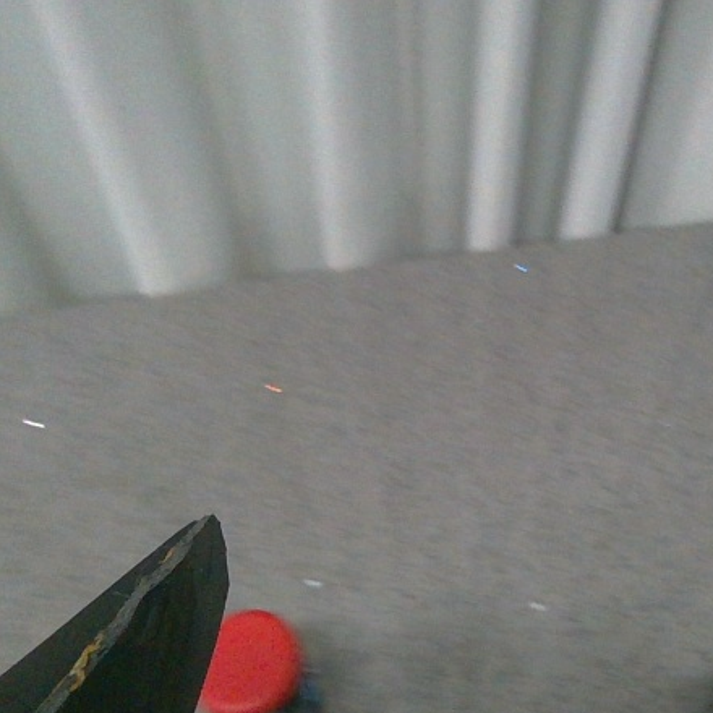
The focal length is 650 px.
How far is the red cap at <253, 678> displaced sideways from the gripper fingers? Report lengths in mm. Left 64 millimetres.
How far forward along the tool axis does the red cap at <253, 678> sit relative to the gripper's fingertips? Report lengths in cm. Approximately 6.2 centimetres.
